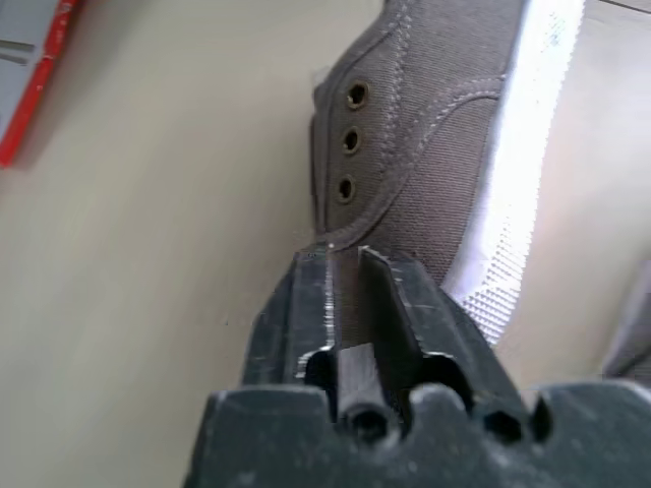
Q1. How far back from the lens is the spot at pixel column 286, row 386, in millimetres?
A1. 55 millimetres or so.

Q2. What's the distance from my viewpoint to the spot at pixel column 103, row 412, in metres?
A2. Depth: 0.200 metres.

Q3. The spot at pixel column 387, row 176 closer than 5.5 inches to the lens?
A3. Yes.

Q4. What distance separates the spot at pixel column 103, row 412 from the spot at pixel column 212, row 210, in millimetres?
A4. Approximately 116 millimetres.

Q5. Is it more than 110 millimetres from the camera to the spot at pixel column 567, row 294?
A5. Yes.

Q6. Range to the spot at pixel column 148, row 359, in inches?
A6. The spot at pixel column 148, row 359 sits about 7.8 inches away.

